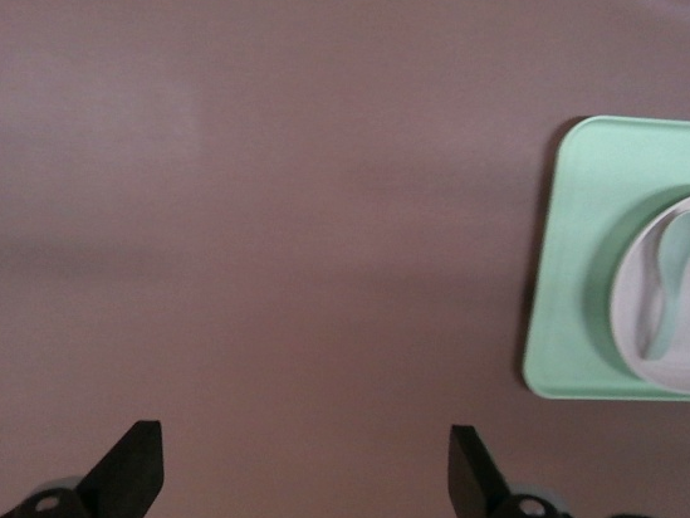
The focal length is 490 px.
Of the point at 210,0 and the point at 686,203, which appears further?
the point at 686,203

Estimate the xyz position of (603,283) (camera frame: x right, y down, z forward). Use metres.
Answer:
(0.243, 0.023, 0.459)

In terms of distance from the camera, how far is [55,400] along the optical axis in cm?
44.3

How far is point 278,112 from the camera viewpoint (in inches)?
15.99

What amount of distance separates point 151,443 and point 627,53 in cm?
46.8

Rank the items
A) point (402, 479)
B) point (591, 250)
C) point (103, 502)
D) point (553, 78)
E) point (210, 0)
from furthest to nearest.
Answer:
point (402, 479)
point (591, 250)
point (553, 78)
point (210, 0)
point (103, 502)

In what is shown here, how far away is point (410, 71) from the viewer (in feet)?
1.338

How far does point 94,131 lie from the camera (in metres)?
0.397

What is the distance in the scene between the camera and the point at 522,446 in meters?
0.494

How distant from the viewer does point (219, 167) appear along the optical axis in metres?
0.412

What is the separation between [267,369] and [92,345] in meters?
0.159

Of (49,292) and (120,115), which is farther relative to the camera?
(49,292)

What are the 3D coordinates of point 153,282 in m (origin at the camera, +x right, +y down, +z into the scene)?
(-0.169, 0.021, 0.427)

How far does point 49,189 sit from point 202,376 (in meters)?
0.210

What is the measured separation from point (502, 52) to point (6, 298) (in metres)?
0.477

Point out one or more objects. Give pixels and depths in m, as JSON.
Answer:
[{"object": "tray", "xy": [577, 263], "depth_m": 0.453}]

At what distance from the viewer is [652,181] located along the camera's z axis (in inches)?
17.43

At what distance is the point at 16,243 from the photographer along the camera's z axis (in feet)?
1.347
